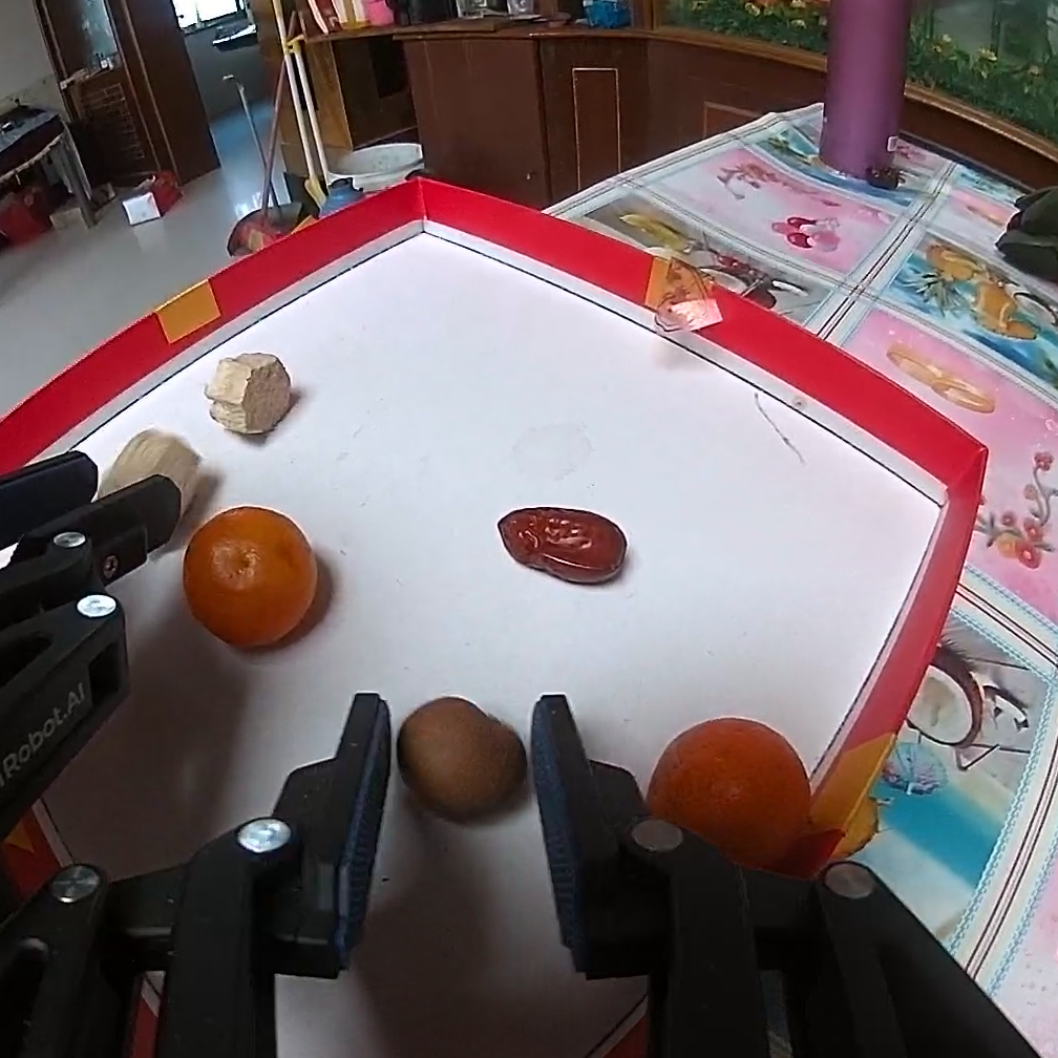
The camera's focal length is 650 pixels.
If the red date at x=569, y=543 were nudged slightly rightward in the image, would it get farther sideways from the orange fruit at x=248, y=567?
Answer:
yes
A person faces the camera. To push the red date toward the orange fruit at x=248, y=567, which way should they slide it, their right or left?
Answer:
right
